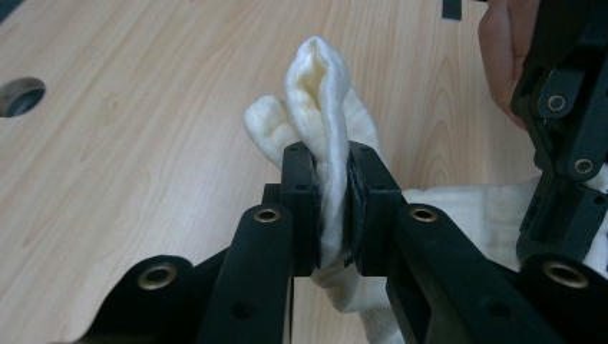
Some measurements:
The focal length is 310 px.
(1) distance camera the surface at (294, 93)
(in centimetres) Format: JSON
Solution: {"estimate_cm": 11.2}
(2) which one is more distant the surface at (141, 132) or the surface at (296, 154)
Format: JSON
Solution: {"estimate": "surface at (141, 132)"}
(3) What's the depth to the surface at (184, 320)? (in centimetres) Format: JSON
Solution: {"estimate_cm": 5.5}
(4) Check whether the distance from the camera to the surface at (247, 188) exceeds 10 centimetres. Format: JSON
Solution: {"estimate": true}
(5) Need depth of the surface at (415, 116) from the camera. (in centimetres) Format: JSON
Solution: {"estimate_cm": 28.4}
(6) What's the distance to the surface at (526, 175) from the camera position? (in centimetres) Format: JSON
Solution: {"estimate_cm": 25.7}
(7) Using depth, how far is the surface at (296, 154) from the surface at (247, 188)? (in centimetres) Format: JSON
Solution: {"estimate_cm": 15.8}
